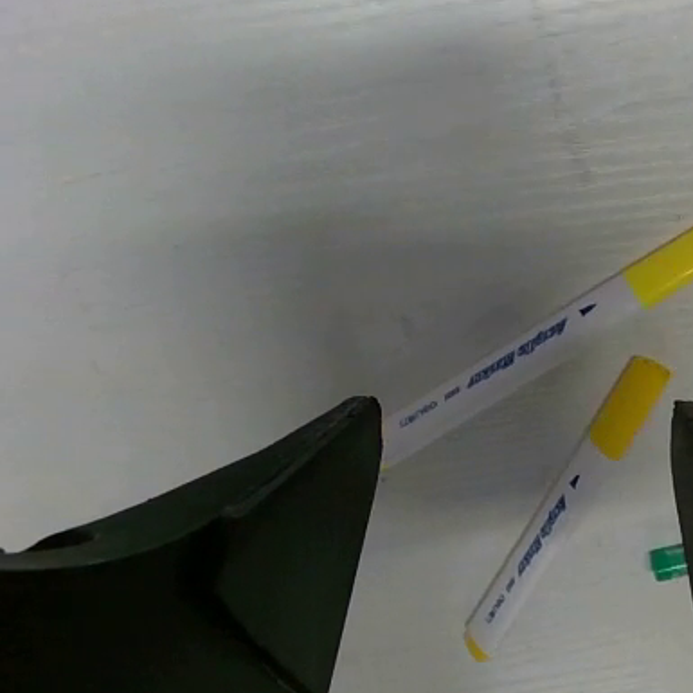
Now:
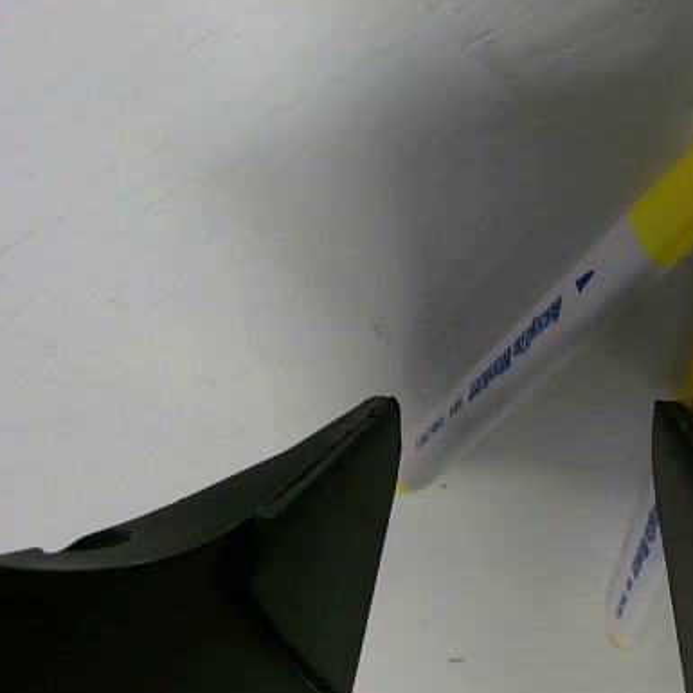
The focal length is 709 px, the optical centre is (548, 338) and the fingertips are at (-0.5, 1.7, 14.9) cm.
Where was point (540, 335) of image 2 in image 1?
[546, 343]
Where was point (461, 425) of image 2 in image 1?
[451, 411]
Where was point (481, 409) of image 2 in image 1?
[479, 396]
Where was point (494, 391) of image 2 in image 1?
[496, 381]
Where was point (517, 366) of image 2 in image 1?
[520, 363]
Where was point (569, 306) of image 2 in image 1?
[573, 325]
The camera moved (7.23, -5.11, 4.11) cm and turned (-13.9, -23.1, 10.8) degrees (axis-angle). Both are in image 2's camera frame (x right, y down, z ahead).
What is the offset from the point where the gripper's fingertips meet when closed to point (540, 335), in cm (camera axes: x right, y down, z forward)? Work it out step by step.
Match in image 1: (546, 343)
Lens distortion: small
Without the rotation = (546, 343) rotated by (13.9, 23.1, -10.8) degrees = (836, 130)
Shift in x = 836 - 540 = 296 px
Pixels from centre = 836 - 548 = 288 px
Depth = (focal length × move right - pixels from centre × move ahead) / shift = (709 × 7.23 - 288 × 4.11) / 296 = (5126.07 - 1183.68) / 296 = 3942.39 / 296 = 13.3 cm
Right of the camera = (x - centre x) × depth / focal length = (540 - 548) × 13.3 / 709 = -0.2 cm
Down from the camera = (y - centre y) × depth / focal length = (335 - 338) × 13.3 / 709 = -0.1 cm
From the fingertips = (right, down, depth) - fingertips = (-0.2, -0.1, 13.3) - (-0.5, 1.7, 14.9) = (0.3, -1.8, -1.6) cm
Would closing now pinch that exact spot? no
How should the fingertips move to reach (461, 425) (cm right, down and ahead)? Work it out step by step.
Match in image 1: (451, 411)
Lens distortion: small
Without the rotation = (451, 411) rotated by (13.9, 23.1, -10.8) degrees = (741, 226)
Shift in x = 741 - 461 = 280 px
Pixels from centre = 741 - 548 = 193 px
Depth = (focal length × move right - pixels from centre × move ahead) / shift = (709 × 7.23 - 193 × 4.11) / 280 = (5126.07 - 793.23) / 280 = 4332.84 / 280 = 15.5 cm
Right of the camera = (x - centre x) × depth / focal length = (461 - 548) × 15.5 / 709 = -1.9 cm
Down from the camera = (y - centre y) × depth / focal length = (425 - 338) × 15.5 / 709 = 1.9 cm
From the fingertips = (right, down, depth) - fingertips = (-1.9, 1.9, 15.5) - (-0.5, 1.7, 14.9) = (-1.4, 0.2, 0.6) cm
Would closing now pinch that exact spot? yes
